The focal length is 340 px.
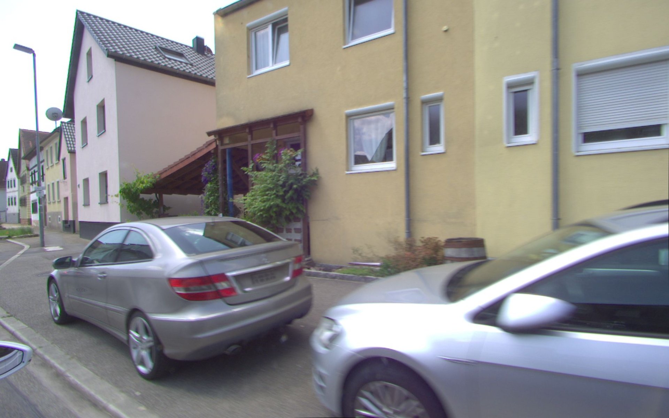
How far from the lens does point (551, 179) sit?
5736 millimetres

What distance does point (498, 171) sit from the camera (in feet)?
20.1

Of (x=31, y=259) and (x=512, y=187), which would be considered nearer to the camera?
(x=512, y=187)

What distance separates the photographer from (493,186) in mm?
6215

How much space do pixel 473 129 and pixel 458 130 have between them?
260 millimetres

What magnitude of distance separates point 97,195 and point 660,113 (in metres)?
18.7

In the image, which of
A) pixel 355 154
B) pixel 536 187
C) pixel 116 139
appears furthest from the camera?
pixel 116 139

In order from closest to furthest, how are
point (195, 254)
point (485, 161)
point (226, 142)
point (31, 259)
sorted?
1. point (195, 254)
2. point (485, 161)
3. point (226, 142)
4. point (31, 259)

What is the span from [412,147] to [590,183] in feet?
9.88

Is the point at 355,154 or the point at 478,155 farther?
the point at 355,154

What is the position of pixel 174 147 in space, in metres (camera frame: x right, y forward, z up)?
(-6.61, 14.09, 2.70)

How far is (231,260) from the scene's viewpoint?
9.97ft

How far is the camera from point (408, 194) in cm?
678

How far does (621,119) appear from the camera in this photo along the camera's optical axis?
531 centimetres

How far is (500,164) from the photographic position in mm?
6122

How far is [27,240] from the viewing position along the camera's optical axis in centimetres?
1822

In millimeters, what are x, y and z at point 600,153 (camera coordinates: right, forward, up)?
(4182, 5394, 947)

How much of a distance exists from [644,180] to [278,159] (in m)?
7.09

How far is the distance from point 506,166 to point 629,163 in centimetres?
167

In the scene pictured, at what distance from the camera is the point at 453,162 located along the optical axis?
21.4ft

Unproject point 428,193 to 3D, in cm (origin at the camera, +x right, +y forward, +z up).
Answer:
(186, 680, 42)

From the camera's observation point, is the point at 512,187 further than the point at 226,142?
No

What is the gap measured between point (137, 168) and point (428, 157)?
1134 centimetres
